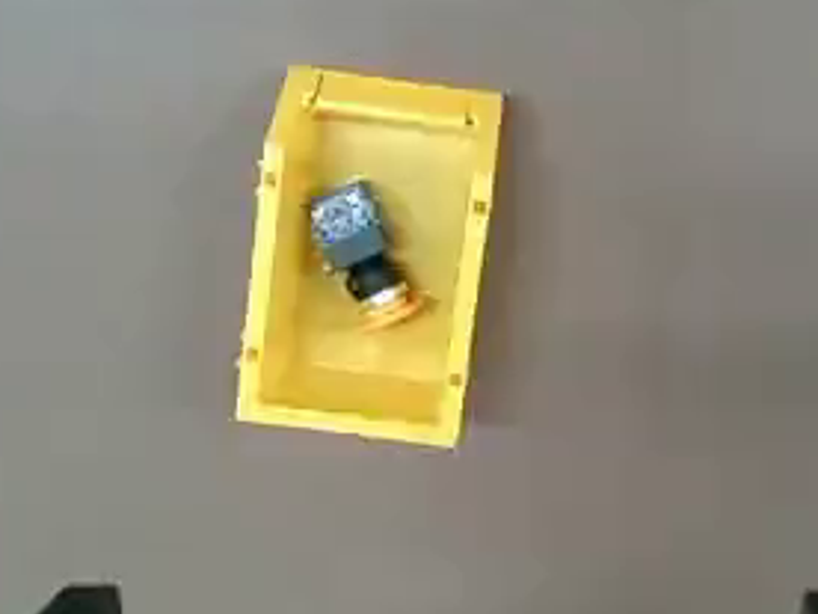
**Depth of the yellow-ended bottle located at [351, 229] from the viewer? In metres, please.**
About 0.613 metres

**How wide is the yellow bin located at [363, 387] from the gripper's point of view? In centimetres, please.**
About 11.6 centimetres

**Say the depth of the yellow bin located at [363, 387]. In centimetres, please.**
About 63.3 centimetres

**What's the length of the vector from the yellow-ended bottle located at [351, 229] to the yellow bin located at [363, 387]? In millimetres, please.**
About 89 millimetres

